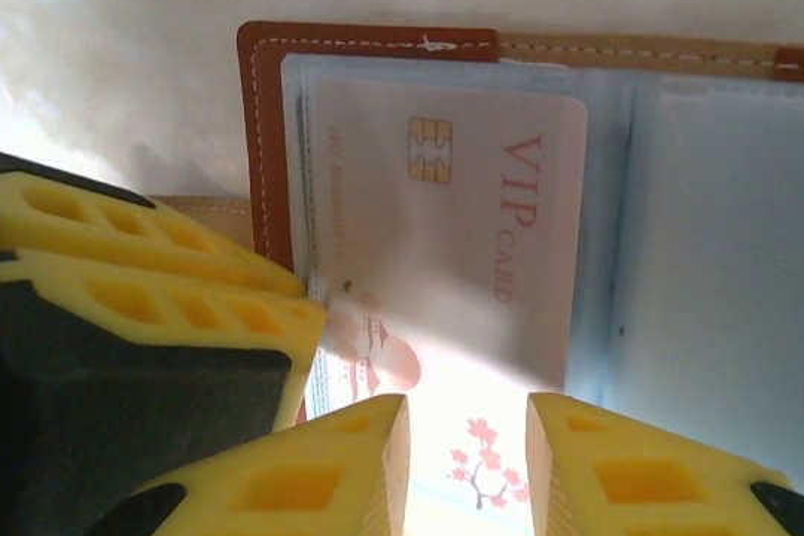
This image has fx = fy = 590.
end-effector offset to the card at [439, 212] ... left: 1 centimetre; up: 2 centimetres; forward: 3 centimetres
